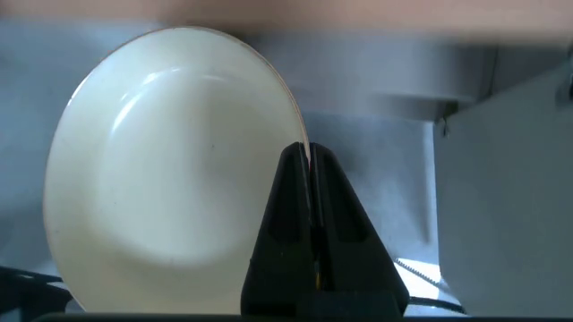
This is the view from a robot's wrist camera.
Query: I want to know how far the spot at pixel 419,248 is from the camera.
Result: About 87.7 cm.
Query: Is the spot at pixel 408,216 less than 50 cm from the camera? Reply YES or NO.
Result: NO.
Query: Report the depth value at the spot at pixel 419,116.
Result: About 77.2 cm.
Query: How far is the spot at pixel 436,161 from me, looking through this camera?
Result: About 73.8 cm.
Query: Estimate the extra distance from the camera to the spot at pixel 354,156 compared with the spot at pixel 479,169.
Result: About 45.7 cm.
